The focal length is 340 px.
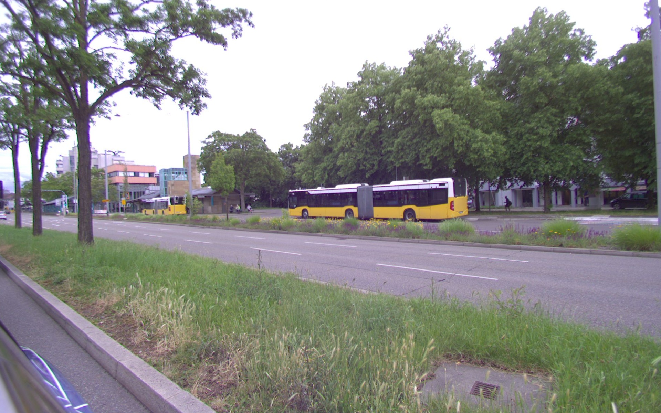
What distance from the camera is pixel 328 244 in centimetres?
1476

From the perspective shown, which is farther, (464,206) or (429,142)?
(429,142)

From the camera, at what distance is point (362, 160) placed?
32.0m

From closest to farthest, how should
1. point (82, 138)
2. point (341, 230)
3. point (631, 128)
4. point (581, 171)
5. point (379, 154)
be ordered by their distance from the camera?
point (82, 138), point (341, 230), point (631, 128), point (581, 171), point (379, 154)

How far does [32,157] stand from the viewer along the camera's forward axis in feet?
56.4

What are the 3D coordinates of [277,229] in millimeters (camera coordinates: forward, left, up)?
(22477, 3092, -1533)

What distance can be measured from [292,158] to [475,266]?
69.0 m

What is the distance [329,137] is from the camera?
39459 mm

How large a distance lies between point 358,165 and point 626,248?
25.8 m

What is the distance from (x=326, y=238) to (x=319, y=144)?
21937 millimetres

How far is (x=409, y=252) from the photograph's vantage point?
1170 cm

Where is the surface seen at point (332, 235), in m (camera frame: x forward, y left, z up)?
(18.51, -0.36, -1.58)

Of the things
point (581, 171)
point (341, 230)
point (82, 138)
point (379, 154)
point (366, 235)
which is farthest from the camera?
point (379, 154)

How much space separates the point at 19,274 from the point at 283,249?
24.7 feet

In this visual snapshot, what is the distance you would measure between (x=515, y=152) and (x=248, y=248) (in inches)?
944

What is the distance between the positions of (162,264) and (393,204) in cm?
2092

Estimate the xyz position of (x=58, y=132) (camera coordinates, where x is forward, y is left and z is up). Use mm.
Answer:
(16347, 12715, 3377)

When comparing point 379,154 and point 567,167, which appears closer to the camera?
point 567,167

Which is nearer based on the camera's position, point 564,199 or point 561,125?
point 561,125

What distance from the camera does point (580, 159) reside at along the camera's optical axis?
24.3m

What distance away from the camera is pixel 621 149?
84.9 ft

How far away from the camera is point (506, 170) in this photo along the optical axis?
27.5 meters

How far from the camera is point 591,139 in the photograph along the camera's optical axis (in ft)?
82.4
